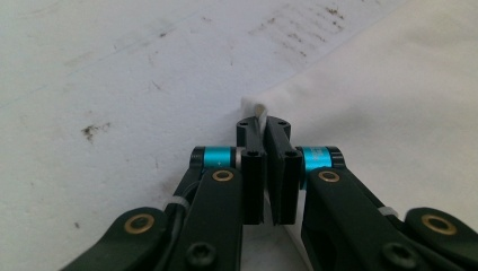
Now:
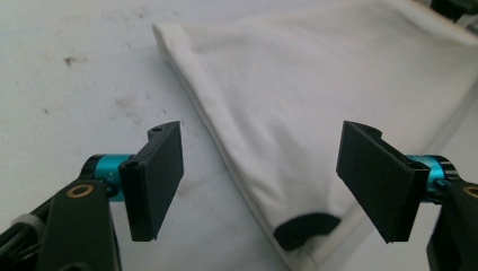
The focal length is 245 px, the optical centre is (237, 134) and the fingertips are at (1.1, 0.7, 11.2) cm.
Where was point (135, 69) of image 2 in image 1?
[176, 125]
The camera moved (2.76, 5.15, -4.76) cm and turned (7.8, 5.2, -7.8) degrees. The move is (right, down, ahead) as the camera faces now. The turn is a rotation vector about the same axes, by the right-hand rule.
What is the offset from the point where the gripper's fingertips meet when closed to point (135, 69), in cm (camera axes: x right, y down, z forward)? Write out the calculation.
Match in image 1: (176, 125)
Lens distortion: small
Corrected for the turn = (176, 125) rotated by (-7.8, -5.2, 7.8) degrees = (151, 149)
Shift in y = 149 - 69 = 80 px
Pixels from centre = 149 - 134 = 15 px
Depth = (focal length * move down - pixels from centre * move ahead) / shift = (245 * 5.15 - 15 * (-4.76)) / 80 = (1261.75 - (-71.4)) / 80 = 1333.15 / 80 = 16.7 cm
Right of the camera = (x - centre x) * depth / focal length = (135 - 237) * 16.7 / 245 = -7.0 cm
Down from the camera = (y - centre y) * depth / focal length = (69 - 134) * 16.7 / 245 = -4.4 cm
Offset = (right, down, depth) - fingertips = (-7.0, -4.4, 16.7) - (1.1, 0.7, 11.2) = (-8.1, -5.1, 5.5) cm
Is that point where the fingertips would close? no
